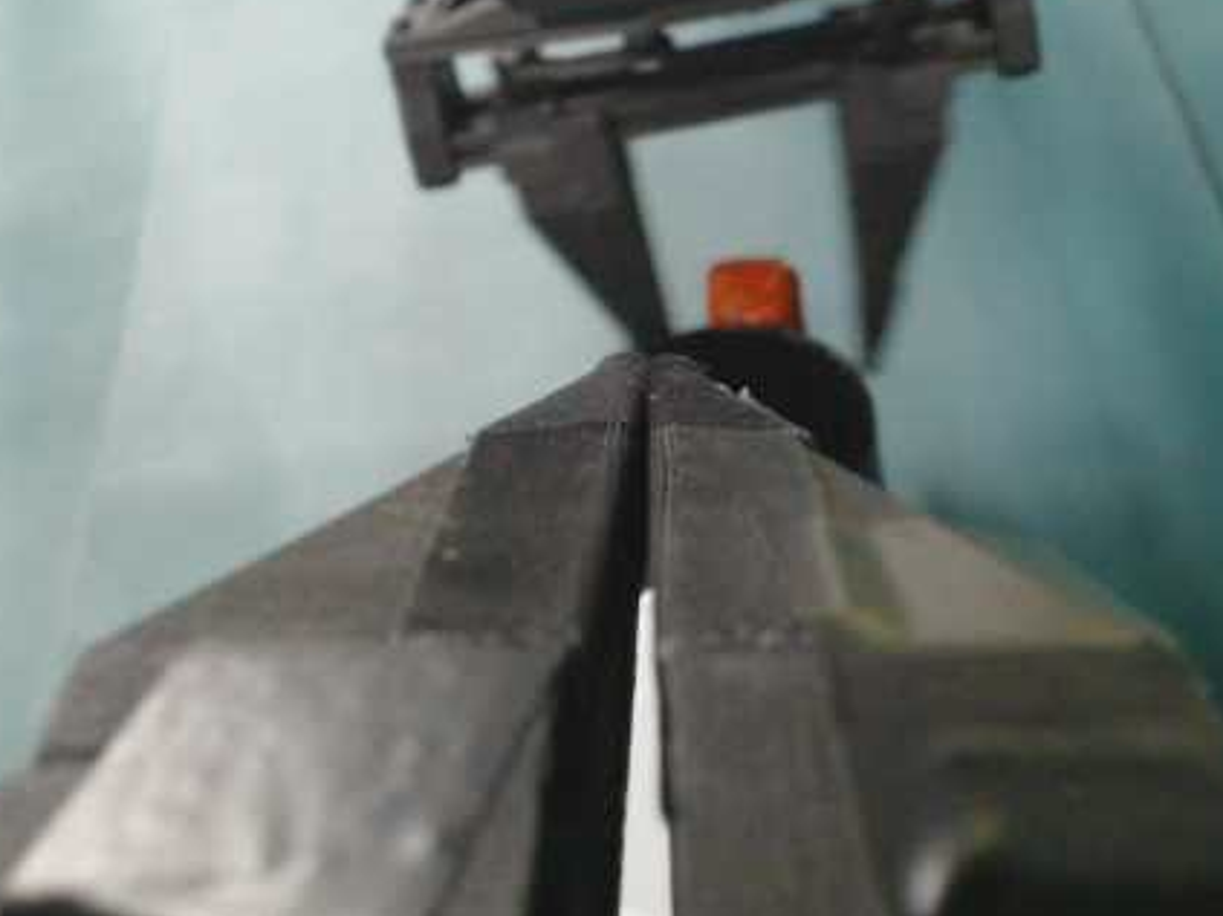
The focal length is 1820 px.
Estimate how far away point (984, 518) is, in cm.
45.6
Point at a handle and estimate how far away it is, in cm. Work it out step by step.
Location: (753, 287)
Endpoints: (706, 294), (802, 294)
Span in the image = 802 - 706 = 96 px
Physical span ≈ 2.3 cm
Depth = focal length * physical span / span in the image = 1820 * 2.3 / 96 = 43.6 cm
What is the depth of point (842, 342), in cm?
51.1
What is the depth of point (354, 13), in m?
0.679
